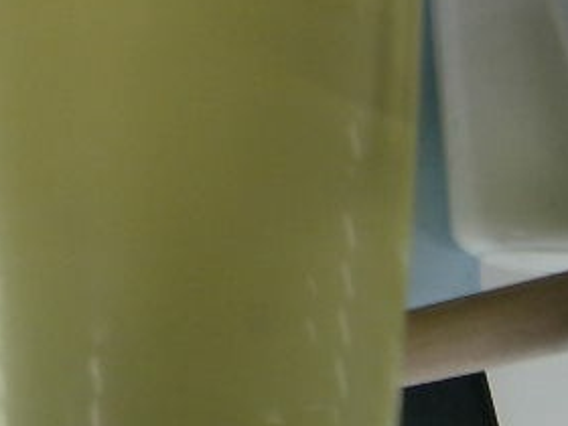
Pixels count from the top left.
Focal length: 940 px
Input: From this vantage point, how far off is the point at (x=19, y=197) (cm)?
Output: 12.4 cm
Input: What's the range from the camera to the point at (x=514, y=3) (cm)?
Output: 19.1 cm
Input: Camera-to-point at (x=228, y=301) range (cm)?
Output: 11.7 cm
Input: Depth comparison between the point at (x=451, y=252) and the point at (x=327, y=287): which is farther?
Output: the point at (x=451, y=252)
